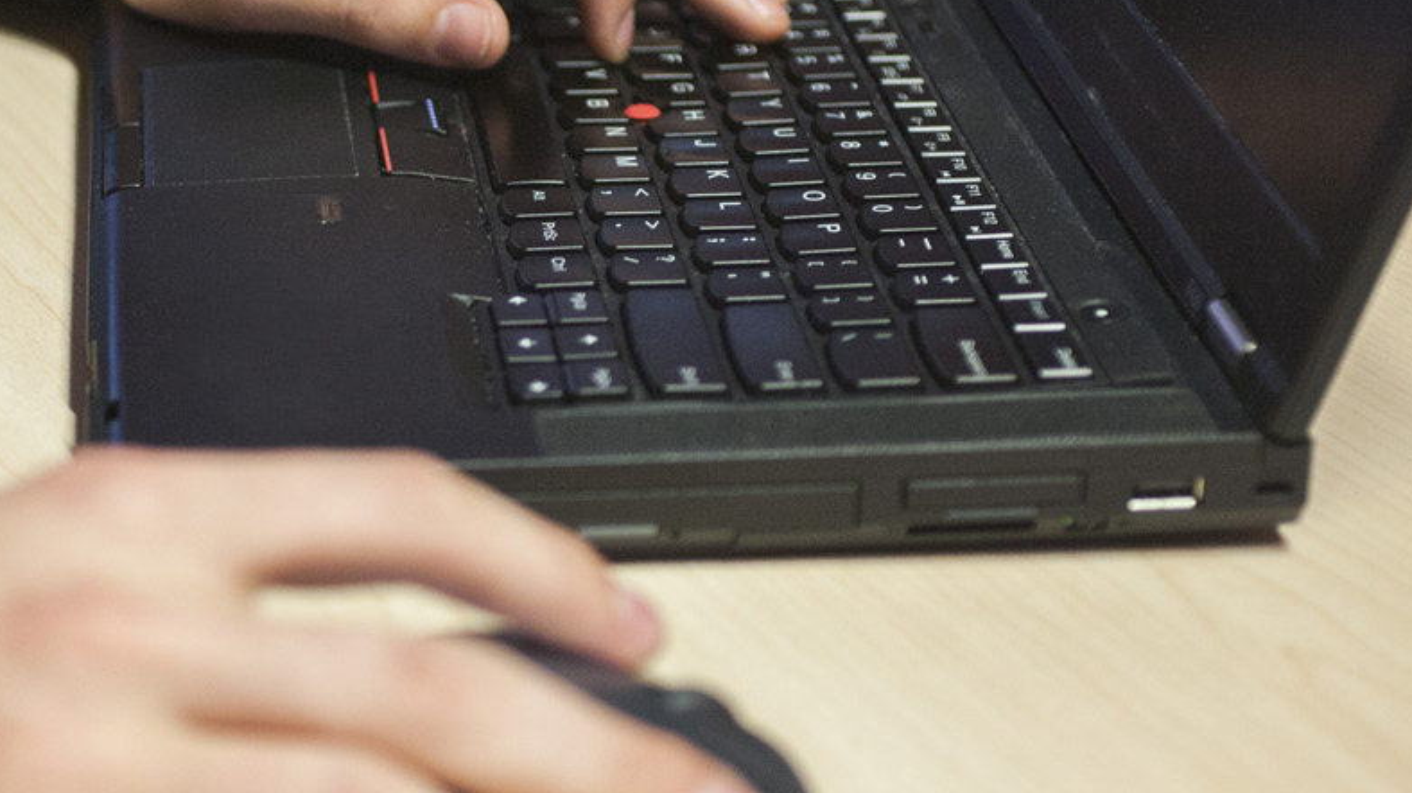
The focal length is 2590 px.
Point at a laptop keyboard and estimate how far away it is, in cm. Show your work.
Pixel: (738, 198)
Opposite edges: (377, 101), (1061, 305)
Apparent span = sqrt((1061 - 377)^2 + (305 - 101)^2) = 714 px
True span: about 13.8 cm
Distance = focal length * true span / apparent span = 2590 * 13.8 / 714 = 50.1 cm
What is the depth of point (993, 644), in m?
0.444
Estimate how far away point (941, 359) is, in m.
0.457
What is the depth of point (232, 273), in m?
0.488
